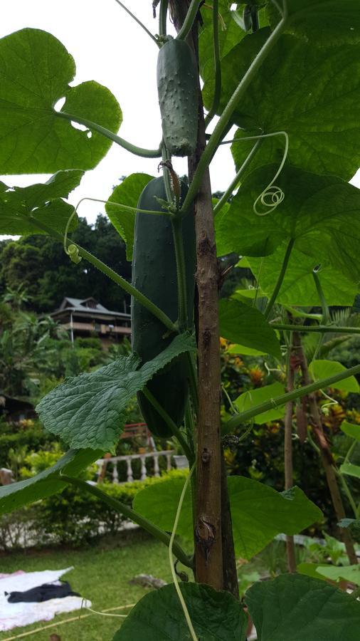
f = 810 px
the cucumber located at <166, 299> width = 52 mm
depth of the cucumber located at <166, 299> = 707 mm
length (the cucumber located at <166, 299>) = 224 mm
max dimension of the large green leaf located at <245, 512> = 189 mm
